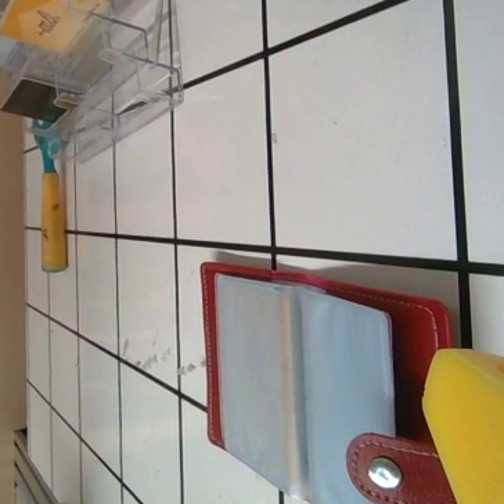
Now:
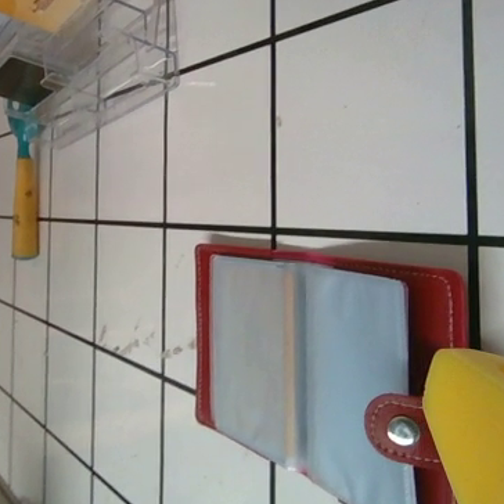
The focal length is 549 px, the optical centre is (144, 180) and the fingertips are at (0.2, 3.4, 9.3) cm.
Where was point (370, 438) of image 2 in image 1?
[352, 478]
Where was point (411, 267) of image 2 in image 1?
[399, 296]
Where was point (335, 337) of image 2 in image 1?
[328, 366]
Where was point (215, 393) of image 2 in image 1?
[224, 414]
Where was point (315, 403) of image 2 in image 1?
[312, 431]
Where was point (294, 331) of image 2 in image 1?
[291, 357]
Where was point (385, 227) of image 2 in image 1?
[378, 250]
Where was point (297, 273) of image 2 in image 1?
[292, 297]
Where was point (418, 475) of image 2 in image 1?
out of view
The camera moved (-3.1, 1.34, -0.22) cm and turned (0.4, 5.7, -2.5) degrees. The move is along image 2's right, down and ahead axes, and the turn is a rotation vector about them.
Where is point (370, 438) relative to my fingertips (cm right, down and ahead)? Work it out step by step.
Match in image 1: (352, 478)
Lens distortion: small
Without the rotation = (352, 478) rotated by (-0.4, -5.7, 2.5) degrees = (280, 481)
Parallax in x = 280 - 370 = -90 px
Pixels from centre = 280 - 144 = 136 px
Depth = (focal length × move right - pixels from centre × move ahead) / parallax = (549 × (-3.1) - 136 × (-0.22)) / (-90) = (-1701.9 - (-29.92)) / (-90) = -1671.98 / (-90) = 18.6 cm
Right of the camera = (x - centre x) × depth / focal length = (370 - 144) × 18.6 / 549 = 7.7 cm
Down from the camera = (y - centre y) × depth / focal length = (438 - 180) × 18.6 / 549 = 8.7 cm
From the fingertips = (right, down, depth) - fingertips = (7.7, 8.7, 18.6) - (0.2, 3.4, 9.3) = (7.5, 5.3, 9.3) cm
Between the fingers? no
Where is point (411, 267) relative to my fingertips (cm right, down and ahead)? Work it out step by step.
Match in image 1: (399, 296)
Lens distortion: small
Without the rotation = (399, 296) rotated by (-0.4, -5.7, 2.5) degrees = (331, 305)
Parallax in x = 331 - 411 = -80 px
Pixels from centre = 331 - 144 = 187 px
Depth = (focal length × move right - pixels from centre × move ahead) / parallax = (549 × (-3.1) - 187 × (-0.22)) / (-80) = (-1701.9 - (-41.14)) / (-80) = -1660.76 / (-80) = 20.8 cm
Right of the camera = (x - centre x) × depth / focal length = (411 - 144) × 20.8 / 549 = 10.1 cm
Down from the camera = (y - centre y) × depth / focal length = (267 - 180) × 20.8 / 549 = 3.3 cm
From the fingertips = (right, down, depth) - fingertips = (10.1, 3.3, 20.8) - (0.2, 3.4, 9.3) = (9.9, -0.1, 11.5) cm
Between the fingers? no
